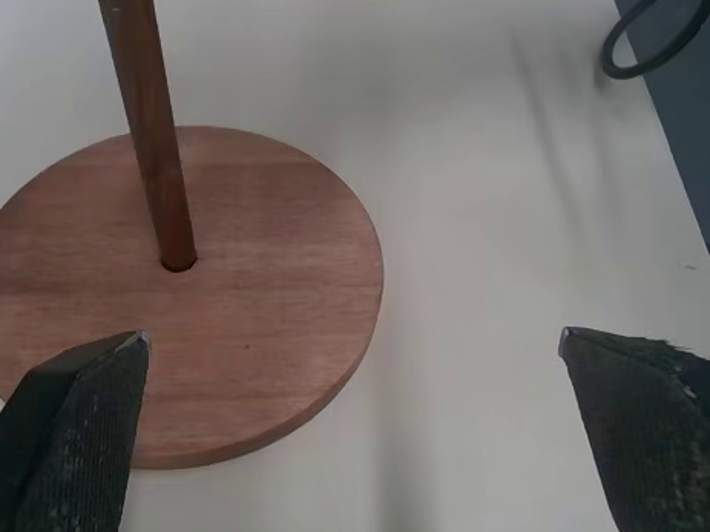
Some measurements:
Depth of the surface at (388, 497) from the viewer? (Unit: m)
0.171 m
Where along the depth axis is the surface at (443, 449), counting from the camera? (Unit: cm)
18.2 cm
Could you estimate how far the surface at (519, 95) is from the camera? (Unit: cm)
29.5 cm
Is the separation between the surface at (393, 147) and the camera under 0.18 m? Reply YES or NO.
NO
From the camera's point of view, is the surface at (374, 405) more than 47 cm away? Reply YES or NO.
NO
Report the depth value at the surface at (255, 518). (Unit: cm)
16.3 cm
